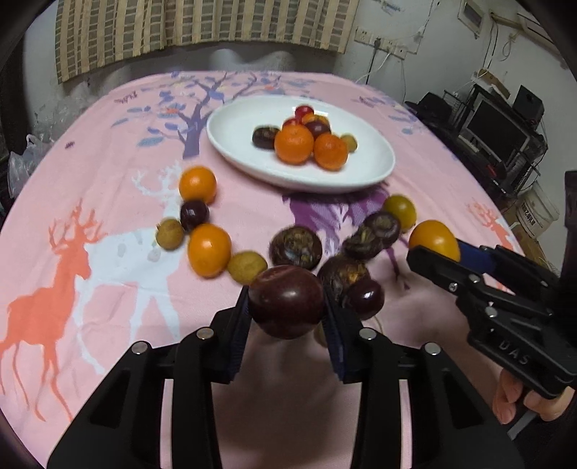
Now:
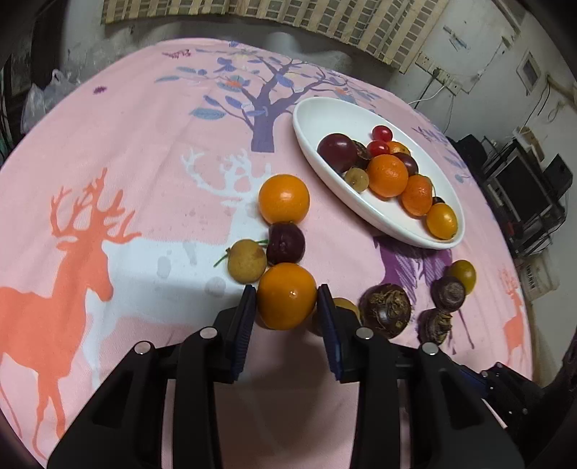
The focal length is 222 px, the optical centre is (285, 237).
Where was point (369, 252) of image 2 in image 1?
[278, 207]
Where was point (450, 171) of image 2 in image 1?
[395, 127]
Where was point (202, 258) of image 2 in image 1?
[145, 238]
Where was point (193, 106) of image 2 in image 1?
[139, 138]
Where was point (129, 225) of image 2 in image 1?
[100, 230]
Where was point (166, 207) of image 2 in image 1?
[122, 213]
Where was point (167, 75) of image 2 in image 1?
[119, 119]
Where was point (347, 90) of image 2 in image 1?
[277, 85]
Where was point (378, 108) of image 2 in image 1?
[312, 92]
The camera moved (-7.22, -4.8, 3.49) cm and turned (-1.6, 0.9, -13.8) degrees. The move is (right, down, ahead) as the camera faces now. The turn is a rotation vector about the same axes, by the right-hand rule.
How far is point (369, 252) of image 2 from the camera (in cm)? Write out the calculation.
Same point in image 1: (278, 207)
Lens distortion: small
With the camera's turn undone = (278, 207) rotated by (1.6, -0.9, 13.8) degrees = (283, 199)
Disparity in x = 283 - 369 = -86 px
Pixels from centre = 283 - 285 = -2 px
Depth = (focal length · move right - pixels from centre · move ahead) / disparity = (222 · (-7.22) - (-2) · 3.49) / (-86) = (-1602.84 - (-6.98)) / (-86) = -1595.86 / (-86) = 18.6 cm
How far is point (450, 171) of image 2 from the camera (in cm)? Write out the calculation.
Same point in image 1: (395, 127)
Lens distortion: too large to triangulate
Depth by eye ≈ 38.5 cm
